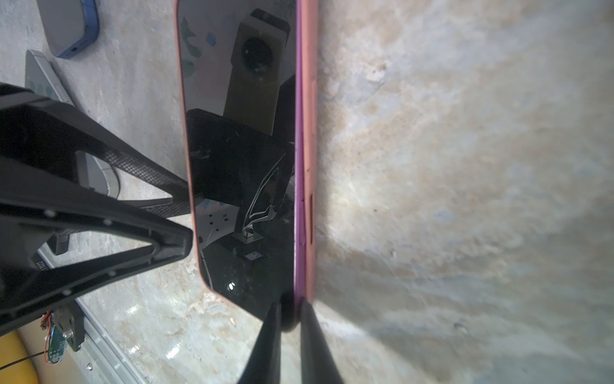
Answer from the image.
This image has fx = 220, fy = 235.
gripper-frame offset to the blue-edged phone at (69,18) - 15.4 cm to the left, 12.3 cm up, 12.8 cm forward.
